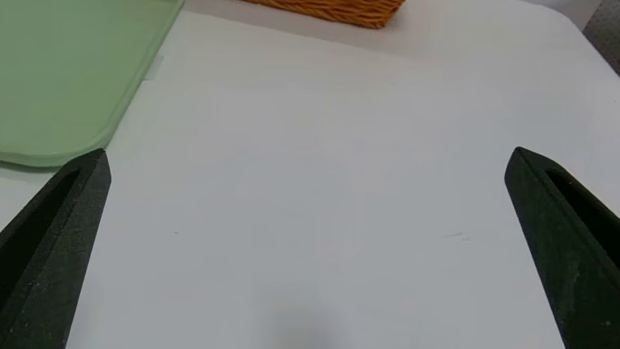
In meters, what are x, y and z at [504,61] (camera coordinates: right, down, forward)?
(0.170, -0.100, 0.478)

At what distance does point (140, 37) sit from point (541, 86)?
329 millimetres

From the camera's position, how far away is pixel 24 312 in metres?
0.07

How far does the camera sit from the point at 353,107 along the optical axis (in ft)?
1.19

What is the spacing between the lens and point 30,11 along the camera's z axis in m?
0.36

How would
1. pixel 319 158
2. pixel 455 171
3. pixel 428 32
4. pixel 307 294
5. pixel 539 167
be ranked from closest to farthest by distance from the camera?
1. pixel 539 167
2. pixel 307 294
3. pixel 319 158
4. pixel 455 171
5. pixel 428 32

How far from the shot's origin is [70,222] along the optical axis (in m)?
0.09

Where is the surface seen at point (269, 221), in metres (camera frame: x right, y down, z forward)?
(-0.021, 0.024, 0.263)

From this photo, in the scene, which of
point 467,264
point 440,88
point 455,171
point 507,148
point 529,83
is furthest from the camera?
point 529,83

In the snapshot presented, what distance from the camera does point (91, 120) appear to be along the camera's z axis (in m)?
0.29

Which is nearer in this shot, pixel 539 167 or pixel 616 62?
pixel 539 167

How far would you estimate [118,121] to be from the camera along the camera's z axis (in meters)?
0.29

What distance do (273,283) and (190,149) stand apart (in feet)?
0.33

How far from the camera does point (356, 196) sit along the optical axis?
0.29 metres

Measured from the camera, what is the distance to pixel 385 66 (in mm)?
420

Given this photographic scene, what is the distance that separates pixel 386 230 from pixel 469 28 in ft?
1.04

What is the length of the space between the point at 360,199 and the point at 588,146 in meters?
0.20

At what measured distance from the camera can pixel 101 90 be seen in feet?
1.01

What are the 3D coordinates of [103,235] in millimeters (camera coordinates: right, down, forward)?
(-95, 28, 231)

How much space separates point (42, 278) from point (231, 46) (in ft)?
1.09

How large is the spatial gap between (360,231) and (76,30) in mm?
245

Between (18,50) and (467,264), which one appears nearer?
(467,264)

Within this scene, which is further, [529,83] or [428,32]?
[428,32]
